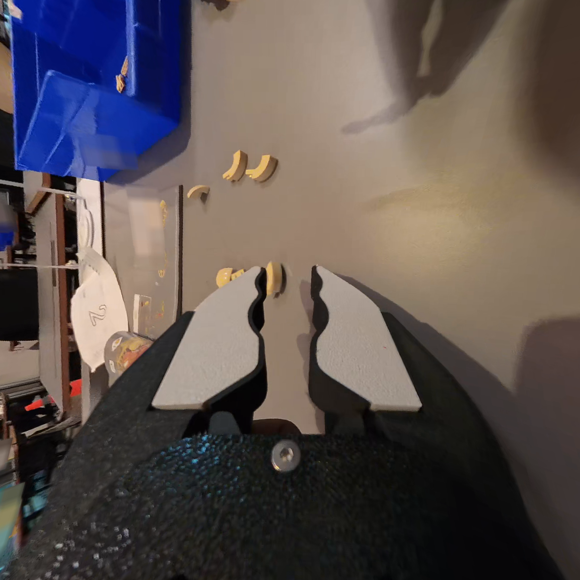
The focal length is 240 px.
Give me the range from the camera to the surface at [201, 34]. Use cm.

about 23.4 cm

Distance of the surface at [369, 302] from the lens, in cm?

about 9.9 cm

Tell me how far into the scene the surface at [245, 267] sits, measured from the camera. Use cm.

about 20.5 cm

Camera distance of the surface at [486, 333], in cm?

about 10.8 cm

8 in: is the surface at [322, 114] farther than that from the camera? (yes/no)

no

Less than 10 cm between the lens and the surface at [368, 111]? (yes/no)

no

